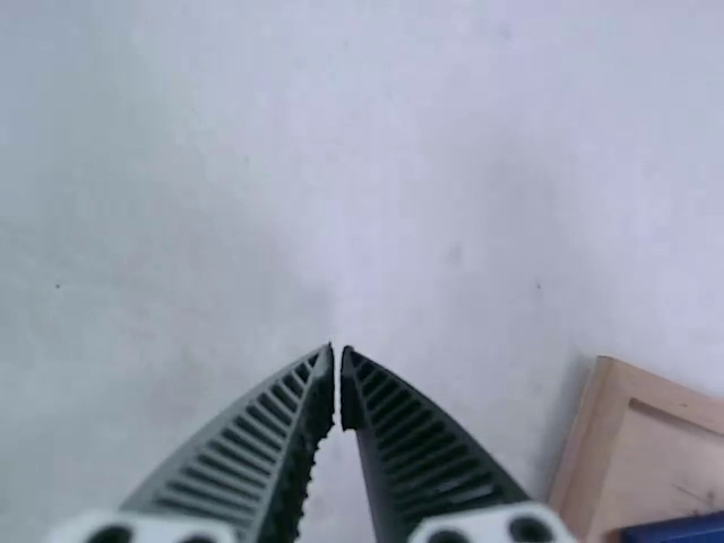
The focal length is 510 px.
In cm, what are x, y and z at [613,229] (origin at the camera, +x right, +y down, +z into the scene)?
(8.0, -1.1, 15.7)

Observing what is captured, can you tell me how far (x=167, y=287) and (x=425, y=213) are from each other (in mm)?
75

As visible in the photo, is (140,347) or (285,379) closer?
(285,379)

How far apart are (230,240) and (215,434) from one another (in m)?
0.06

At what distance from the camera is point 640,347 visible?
0.16 metres

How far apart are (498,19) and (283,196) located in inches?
3.32

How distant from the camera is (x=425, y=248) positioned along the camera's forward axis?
0.491 feet

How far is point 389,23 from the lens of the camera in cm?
15.1

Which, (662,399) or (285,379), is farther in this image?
(662,399)

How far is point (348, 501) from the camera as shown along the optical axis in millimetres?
142

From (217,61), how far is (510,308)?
0.11 meters

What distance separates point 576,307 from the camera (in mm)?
155

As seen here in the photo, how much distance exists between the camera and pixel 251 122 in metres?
0.14

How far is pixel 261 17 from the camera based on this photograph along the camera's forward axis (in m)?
0.15

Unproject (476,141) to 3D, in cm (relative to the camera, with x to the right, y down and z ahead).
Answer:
(3.8, -3.7, 15.3)

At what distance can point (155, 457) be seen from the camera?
13.7cm

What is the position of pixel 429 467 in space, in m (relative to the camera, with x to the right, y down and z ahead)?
(0.014, 0.036, 0.092)

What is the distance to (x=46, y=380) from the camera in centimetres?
13.6

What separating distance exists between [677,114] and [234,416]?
15.9 cm

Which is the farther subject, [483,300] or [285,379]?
[483,300]

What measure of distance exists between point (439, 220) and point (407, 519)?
0.289 ft
